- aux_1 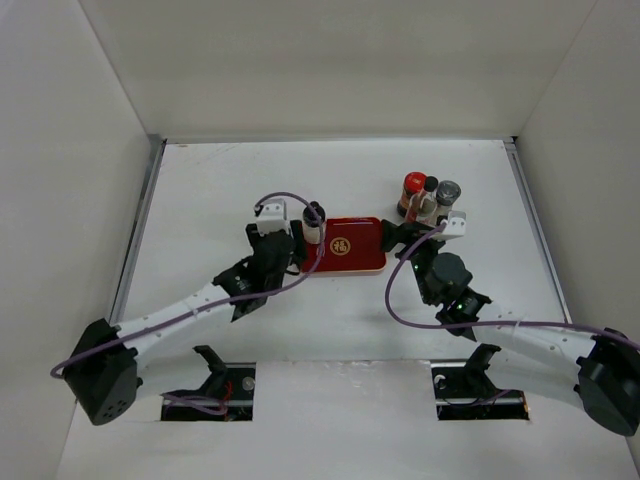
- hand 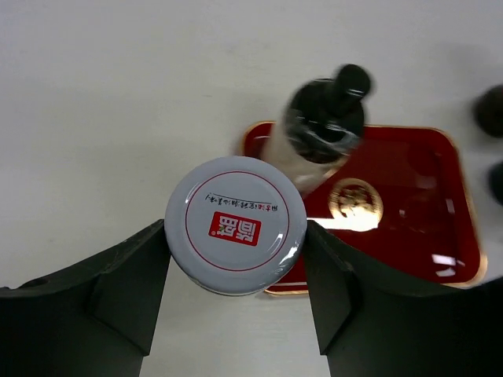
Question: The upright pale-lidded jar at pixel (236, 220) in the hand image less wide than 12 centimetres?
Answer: Yes

